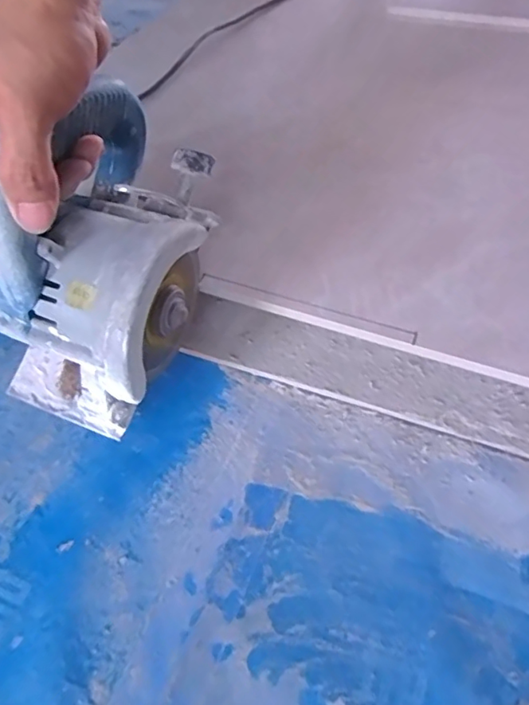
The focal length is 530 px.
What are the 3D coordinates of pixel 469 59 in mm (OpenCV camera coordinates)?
(241, -344, 588)

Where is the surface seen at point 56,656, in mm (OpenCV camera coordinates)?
(-114, 164, 311)

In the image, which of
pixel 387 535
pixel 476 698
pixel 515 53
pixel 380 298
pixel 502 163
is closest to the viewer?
pixel 476 698

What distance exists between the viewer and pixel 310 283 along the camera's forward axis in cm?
38.5

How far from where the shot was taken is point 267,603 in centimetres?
32.6

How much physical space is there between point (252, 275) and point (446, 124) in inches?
11.08

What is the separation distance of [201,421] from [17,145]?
8.98 inches

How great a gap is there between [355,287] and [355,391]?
77mm

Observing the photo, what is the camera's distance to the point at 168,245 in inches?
11.98

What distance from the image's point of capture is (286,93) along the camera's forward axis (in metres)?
0.552

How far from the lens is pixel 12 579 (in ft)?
1.099

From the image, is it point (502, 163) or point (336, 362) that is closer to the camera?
point (336, 362)

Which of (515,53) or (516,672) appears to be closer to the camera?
(516,672)

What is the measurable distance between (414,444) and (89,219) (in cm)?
26.3

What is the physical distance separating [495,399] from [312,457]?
0.138 m

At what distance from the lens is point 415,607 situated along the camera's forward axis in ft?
1.052

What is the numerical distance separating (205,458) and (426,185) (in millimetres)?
299

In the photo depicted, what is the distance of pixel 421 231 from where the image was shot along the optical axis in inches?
16.63

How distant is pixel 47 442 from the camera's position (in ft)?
1.272

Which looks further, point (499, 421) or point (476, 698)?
point (499, 421)

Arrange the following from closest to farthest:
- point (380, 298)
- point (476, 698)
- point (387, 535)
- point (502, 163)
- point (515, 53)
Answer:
point (476, 698)
point (387, 535)
point (380, 298)
point (502, 163)
point (515, 53)

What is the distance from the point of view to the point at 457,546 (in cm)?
34.0

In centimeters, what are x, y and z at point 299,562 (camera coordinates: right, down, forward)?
(2.1, 12.4, 33.8)
